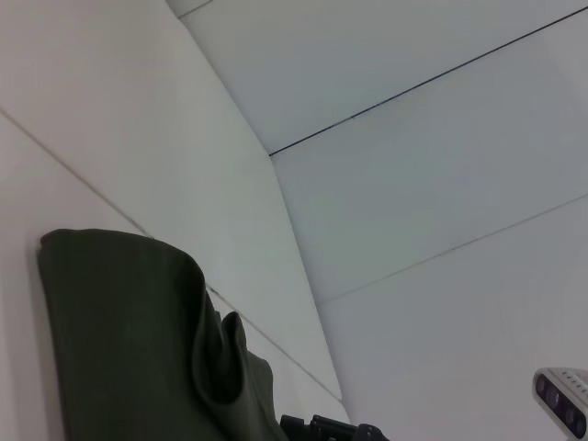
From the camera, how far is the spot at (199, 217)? 61.8 centimetres
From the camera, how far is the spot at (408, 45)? 110.4 centimetres
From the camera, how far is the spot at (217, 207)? 69.6 centimetres
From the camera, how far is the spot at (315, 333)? 95.2 centimetres
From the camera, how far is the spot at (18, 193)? 32.8 centimetres
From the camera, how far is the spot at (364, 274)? 104.6 centimetres
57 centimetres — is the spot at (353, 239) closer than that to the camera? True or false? false
